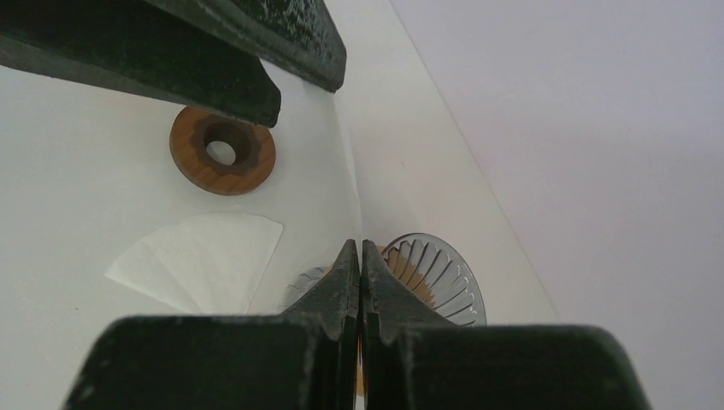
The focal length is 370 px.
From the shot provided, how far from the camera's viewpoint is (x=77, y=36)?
0.303ft

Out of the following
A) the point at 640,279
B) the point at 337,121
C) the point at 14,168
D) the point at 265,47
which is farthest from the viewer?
the point at 640,279

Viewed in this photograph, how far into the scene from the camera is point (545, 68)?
526mm

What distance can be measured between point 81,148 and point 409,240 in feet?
0.928

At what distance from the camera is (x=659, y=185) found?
0.479 m

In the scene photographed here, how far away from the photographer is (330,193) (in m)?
0.442

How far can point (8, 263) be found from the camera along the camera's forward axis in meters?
0.261

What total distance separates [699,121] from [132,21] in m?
0.575

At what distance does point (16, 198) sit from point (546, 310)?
2.279 feet

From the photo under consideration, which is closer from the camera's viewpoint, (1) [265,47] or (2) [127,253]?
(1) [265,47]

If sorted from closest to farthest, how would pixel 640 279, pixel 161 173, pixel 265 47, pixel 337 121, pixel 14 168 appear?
pixel 265 47 < pixel 14 168 < pixel 161 173 < pixel 337 121 < pixel 640 279

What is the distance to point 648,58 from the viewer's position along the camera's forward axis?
0.446 meters

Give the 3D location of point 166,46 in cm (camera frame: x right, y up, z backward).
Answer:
(-5.6, 4.5, -10.5)

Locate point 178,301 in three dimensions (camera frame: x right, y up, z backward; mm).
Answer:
(-156, -82, -313)

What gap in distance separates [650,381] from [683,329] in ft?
0.367

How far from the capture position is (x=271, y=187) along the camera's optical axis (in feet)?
1.316

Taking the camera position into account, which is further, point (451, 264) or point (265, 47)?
point (451, 264)

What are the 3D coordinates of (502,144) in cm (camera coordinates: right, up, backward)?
(23.2, 10.0, -60.7)

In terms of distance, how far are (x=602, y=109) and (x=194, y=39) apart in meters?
0.545

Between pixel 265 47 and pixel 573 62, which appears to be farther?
pixel 573 62

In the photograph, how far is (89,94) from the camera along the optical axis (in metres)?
0.326

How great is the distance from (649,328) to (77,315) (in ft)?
2.317

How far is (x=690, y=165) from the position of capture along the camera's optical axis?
45.2cm
